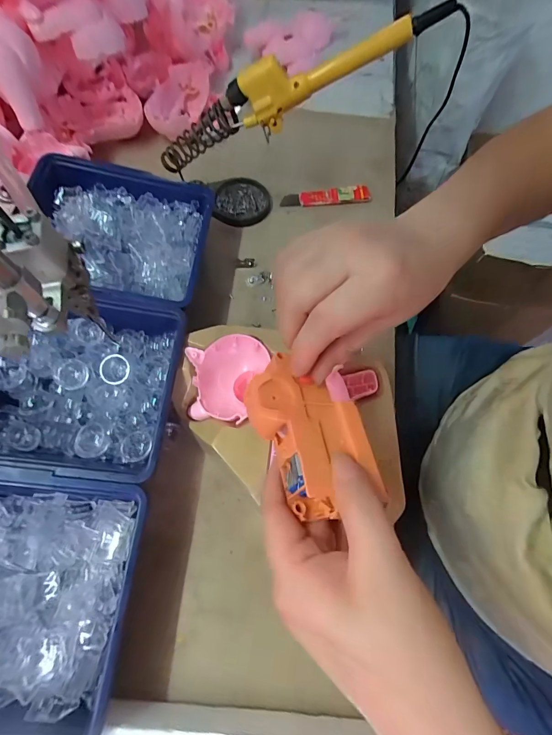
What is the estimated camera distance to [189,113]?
1.462 ft

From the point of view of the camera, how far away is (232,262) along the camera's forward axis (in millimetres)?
388

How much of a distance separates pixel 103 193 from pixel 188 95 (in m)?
0.217

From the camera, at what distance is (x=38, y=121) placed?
0.346m

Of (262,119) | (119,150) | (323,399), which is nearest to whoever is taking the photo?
(323,399)

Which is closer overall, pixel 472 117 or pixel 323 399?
pixel 323 399

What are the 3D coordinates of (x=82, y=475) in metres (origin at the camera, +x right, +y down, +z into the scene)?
(-0.134, 0.074, 0.247)

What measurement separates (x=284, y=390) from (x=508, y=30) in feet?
2.257

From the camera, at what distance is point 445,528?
32.7 centimetres

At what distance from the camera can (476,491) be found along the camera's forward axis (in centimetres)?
29.7

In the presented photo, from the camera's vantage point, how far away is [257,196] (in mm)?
420

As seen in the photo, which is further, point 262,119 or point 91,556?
point 262,119

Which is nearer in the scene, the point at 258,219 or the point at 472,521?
the point at 472,521

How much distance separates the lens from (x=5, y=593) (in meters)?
0.233

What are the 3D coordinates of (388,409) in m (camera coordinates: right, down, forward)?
(0.094, 0.035, 0.301)

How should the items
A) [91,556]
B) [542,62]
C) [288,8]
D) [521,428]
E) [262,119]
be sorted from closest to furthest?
1. [91,556]
2. [521,428]
3. [262,119]
4. [288,8]
5. [542,62]

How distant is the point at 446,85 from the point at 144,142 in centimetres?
49.9

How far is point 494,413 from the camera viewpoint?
1.012 ft

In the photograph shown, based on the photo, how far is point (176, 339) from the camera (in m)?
0.298

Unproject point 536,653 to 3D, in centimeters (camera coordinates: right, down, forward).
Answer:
(20.0, 22.0, 27.5)

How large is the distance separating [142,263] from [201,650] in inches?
12.92

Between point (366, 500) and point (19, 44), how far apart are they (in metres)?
0.466

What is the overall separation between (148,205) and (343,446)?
0.981 ft
